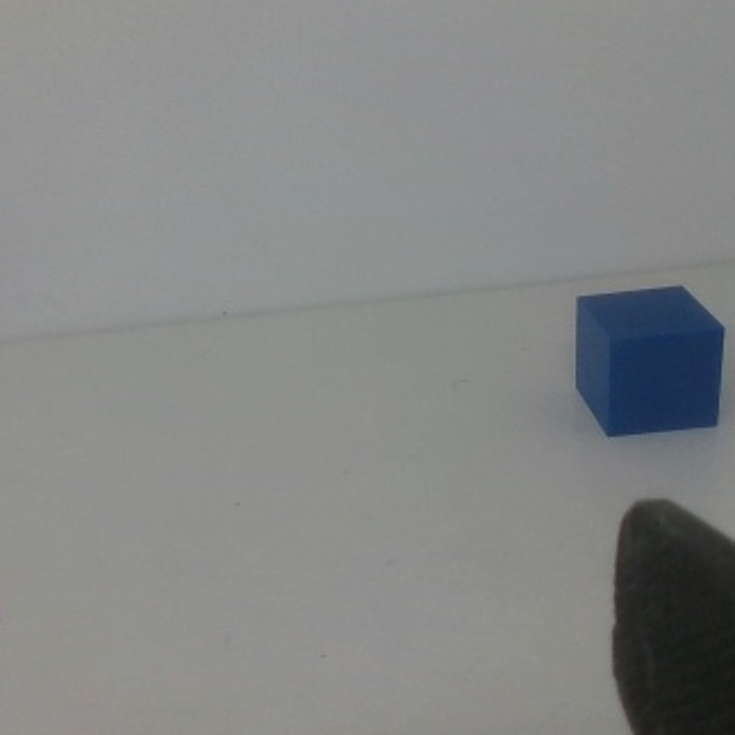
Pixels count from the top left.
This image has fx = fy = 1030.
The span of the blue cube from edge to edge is 65 mm.
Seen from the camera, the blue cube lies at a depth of 461 mm.
